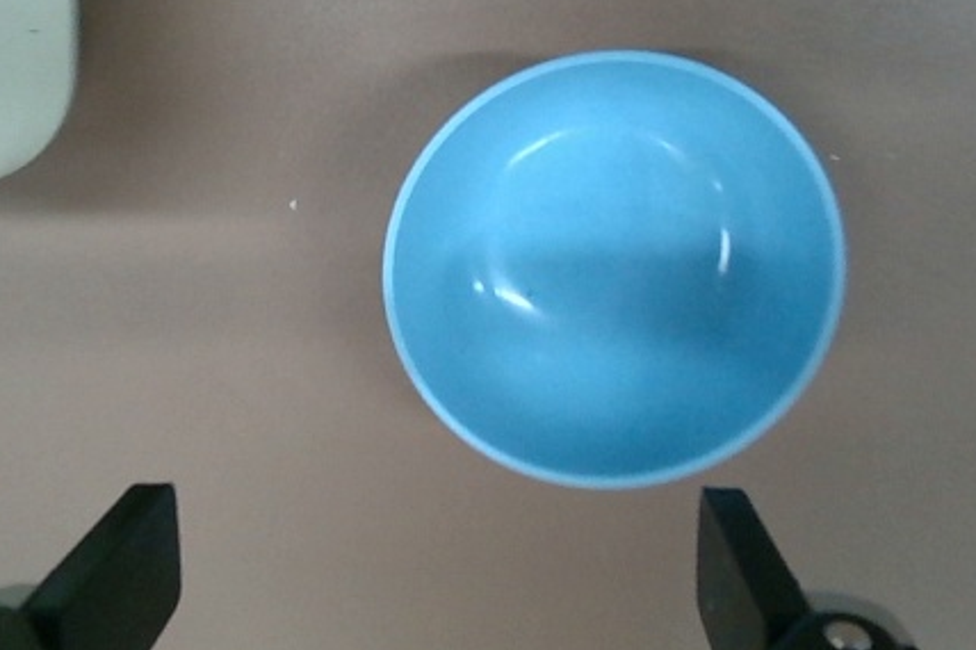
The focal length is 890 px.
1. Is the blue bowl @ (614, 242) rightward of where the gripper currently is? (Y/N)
Y
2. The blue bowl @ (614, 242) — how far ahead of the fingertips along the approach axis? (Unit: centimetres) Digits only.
13
